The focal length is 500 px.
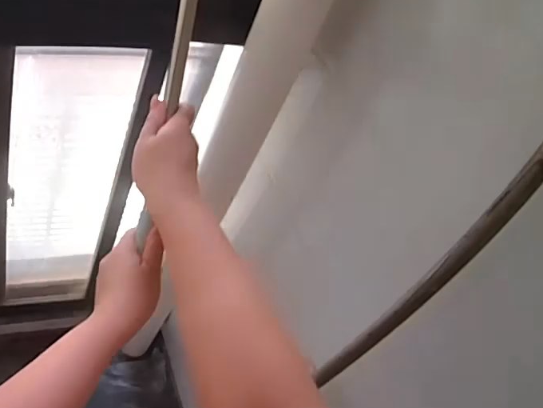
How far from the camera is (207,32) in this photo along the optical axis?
2106mm

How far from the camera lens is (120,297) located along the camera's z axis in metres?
0.466

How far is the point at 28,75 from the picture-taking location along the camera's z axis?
3.014ft

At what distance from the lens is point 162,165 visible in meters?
0.470

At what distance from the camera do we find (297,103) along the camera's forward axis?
3.521ft

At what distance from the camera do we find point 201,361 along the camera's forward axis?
38.2cm
